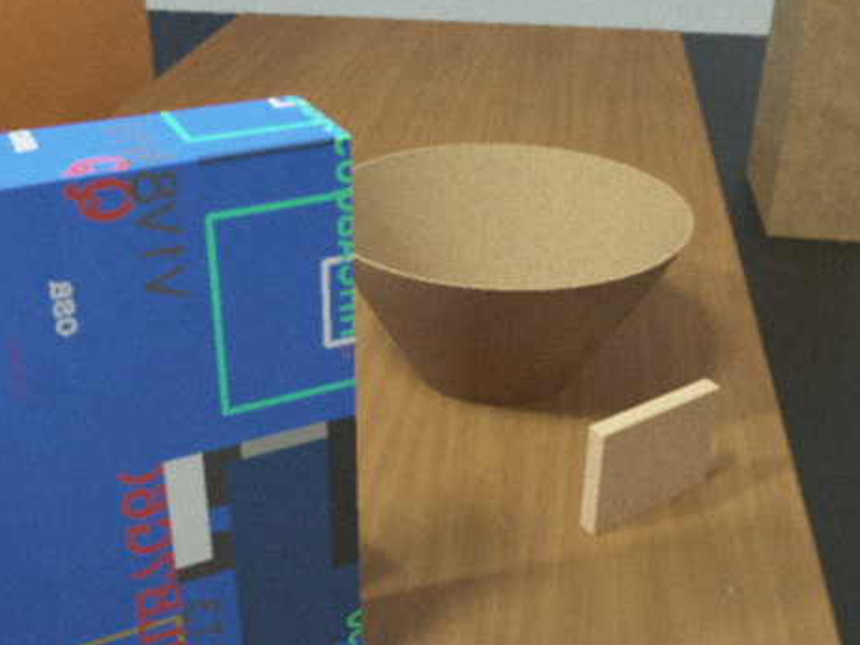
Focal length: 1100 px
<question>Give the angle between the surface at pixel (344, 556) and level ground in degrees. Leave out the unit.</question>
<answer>90</answer>
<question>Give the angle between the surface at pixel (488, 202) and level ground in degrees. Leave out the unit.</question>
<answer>61</answer>
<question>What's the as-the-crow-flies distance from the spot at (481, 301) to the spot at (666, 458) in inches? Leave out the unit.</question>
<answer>4.2</answer>
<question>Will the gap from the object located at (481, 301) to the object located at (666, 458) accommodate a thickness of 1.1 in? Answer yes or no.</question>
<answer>Yes</answer>
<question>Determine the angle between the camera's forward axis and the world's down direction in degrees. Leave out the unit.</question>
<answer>62</answer>
